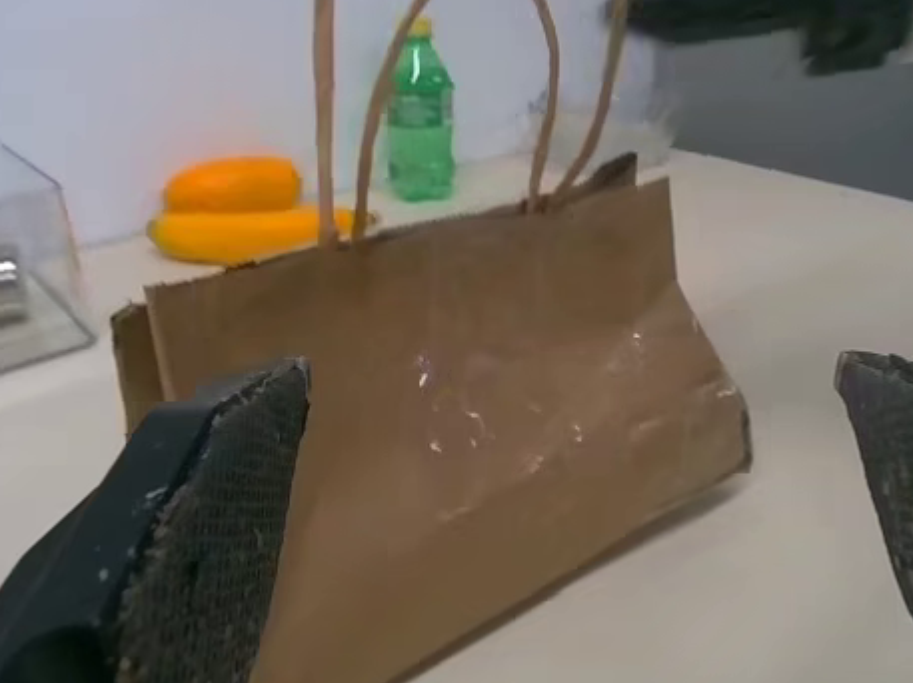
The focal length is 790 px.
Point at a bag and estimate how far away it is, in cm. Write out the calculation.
Pixel: (526, 396)
Edge pixels: (119, 373), (670, 220)
Apparent size = sqrt((670 - 119)**2 + (373 - 220)**2) = 572 px
Physical size ~ 18.7 cm
Distance = focal length * physical size / apparent size = 790 * 18.7 / 572 = 25.8 cm
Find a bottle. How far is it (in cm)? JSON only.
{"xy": [420, 110], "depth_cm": 68.2}
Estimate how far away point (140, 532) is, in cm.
6.2
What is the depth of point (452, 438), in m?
0.244
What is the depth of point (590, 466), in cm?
26.3
